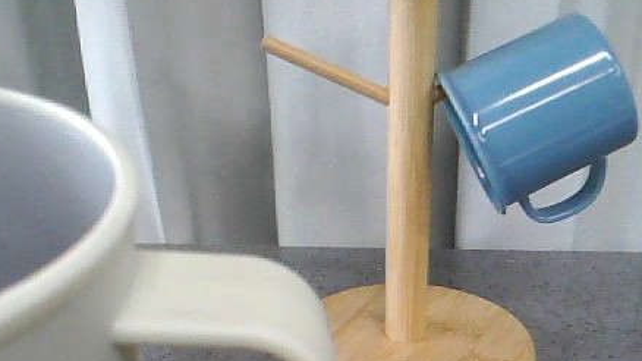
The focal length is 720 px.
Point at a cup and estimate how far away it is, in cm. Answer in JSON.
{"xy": [541, 106], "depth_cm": 31.4}
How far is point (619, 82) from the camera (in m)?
0.314
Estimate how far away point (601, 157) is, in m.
0.335
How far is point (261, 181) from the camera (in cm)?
55.7
